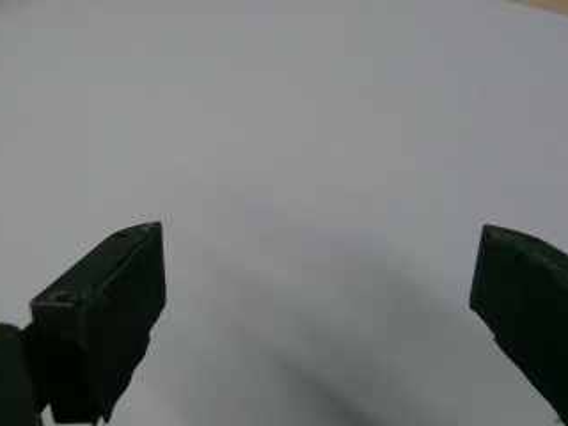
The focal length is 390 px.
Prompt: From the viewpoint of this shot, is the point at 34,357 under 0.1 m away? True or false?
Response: true

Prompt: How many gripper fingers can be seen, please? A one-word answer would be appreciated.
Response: Two

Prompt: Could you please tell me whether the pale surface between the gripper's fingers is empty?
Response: Yes, the surface between the fingers is empty.

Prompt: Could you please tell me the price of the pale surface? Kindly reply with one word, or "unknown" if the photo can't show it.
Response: Unknown

